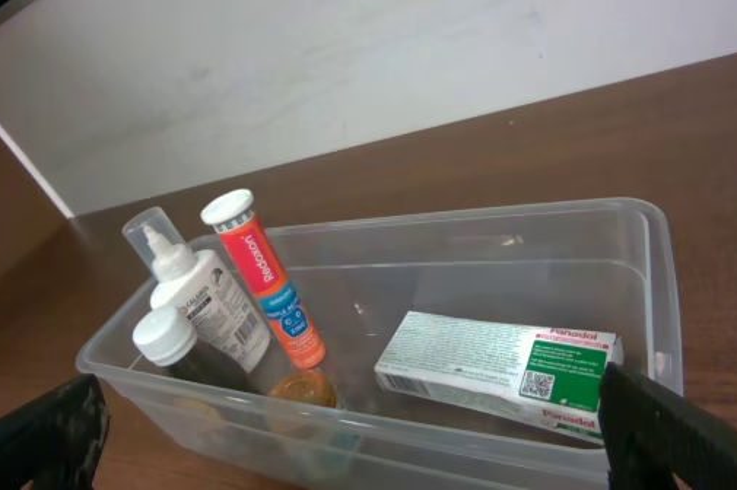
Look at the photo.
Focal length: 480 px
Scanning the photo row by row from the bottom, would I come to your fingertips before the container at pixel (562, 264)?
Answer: Yes.
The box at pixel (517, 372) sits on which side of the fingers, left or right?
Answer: Right, that's it.
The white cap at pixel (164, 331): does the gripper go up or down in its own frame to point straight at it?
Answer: Move the gripper down.
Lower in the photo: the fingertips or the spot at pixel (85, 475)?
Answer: In the photo, the spot at pixel (85, 475) appears lower than the fingertips.
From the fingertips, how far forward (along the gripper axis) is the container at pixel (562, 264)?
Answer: 14.9 cm from the fingertips.
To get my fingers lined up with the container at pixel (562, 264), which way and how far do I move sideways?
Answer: It comes to 12.2 cm to the right.
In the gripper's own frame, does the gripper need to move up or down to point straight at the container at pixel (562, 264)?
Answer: Go down.
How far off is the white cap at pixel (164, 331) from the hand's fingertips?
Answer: My estimate: 18.9 cm.
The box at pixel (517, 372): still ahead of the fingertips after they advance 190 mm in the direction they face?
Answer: no
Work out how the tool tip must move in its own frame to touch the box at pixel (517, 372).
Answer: Move the gripper 9.3 cm to the right, 9.6 cm down and 11.5 cm forward.
